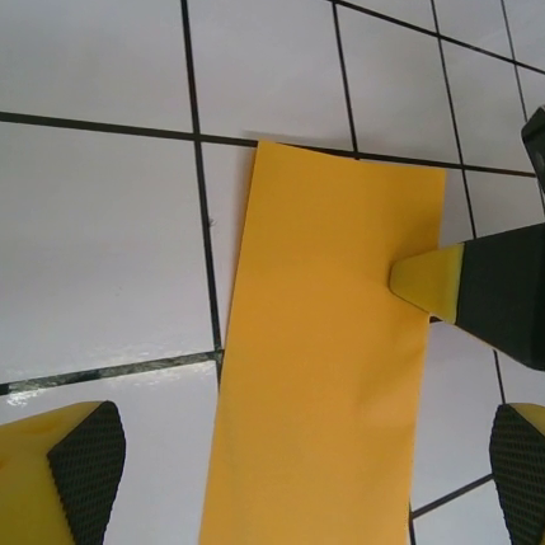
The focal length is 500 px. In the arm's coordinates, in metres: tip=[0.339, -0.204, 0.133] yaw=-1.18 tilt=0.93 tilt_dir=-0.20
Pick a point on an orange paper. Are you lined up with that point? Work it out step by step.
Orange paper: pixel (315, 442)
Going straight down, the gripper lands at: (112, 402)
Error right in the picture ≈ 0.094 m
Error up in the picture ≈ -0.020 m
Picture right, in the arm's axes = (cos(yaw), sin(yaw)) = (cos(-1.18), sin(-1.18)) = (0.381, -0.925)
Picture up, in the arm's axes = (-sin(yaw), cos(yaw)) = (0.925, 0.381)
Move = error right × picture right + error up × picture up = 0.094 × (0.381, -0.925) + (-0.020) × (0.925, 0.381) = (0.017, -0.095) m
New position = tip + move = (0.339, -0.204) + (0.017, -0.095) = (0.356, -0.299) m
Distance to move = √(0.017² + (-0.095)²) = 0.097 m
Lined up (within 0.02 m)? 0.097 ≥ 0.02, so no
